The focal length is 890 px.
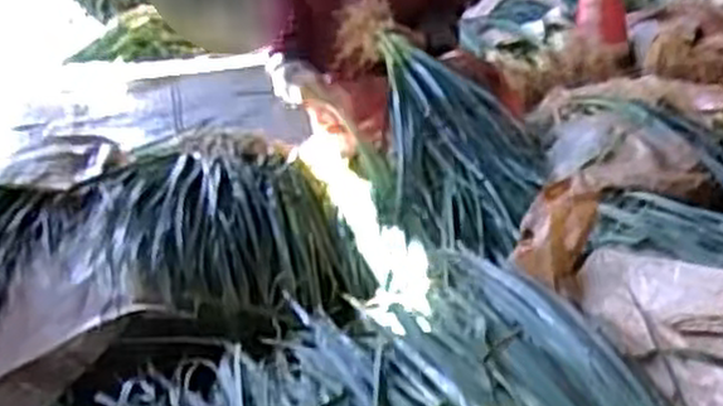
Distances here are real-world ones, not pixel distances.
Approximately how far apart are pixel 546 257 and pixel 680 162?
557mm

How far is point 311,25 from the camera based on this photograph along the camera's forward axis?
210.4 cm

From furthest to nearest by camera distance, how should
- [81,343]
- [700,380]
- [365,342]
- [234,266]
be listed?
[234,266], [81,343], [365,342], [700,380]

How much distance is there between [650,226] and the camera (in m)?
1.081

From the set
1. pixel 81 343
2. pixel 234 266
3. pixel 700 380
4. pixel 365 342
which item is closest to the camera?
pixel 700 380

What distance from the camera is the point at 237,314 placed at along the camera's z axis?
1198 mm

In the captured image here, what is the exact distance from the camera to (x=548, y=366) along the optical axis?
827mm

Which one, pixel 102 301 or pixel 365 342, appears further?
pixel 102 301

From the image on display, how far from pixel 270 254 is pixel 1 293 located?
361 millimetres

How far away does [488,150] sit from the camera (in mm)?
1605

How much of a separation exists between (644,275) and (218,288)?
593 millimetres

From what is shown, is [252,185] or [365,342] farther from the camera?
[252,185]

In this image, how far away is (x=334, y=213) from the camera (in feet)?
5.178

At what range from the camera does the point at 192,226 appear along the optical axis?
1.336 meters

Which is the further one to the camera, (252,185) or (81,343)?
(252,185)

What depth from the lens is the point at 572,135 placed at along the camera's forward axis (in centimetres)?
159.7

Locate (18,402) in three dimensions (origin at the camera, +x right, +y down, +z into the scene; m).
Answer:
(-0.424, 0.249, 1.169)

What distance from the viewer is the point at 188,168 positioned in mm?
1523

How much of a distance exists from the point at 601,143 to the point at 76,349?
0.886 m

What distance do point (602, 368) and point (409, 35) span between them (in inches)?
50.83

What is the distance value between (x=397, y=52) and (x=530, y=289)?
1.013 m

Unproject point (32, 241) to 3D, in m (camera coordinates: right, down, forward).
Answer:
(-0.471, 0.056, 1.350)

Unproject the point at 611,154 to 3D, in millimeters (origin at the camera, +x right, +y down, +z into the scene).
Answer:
(420, -82, 1459)
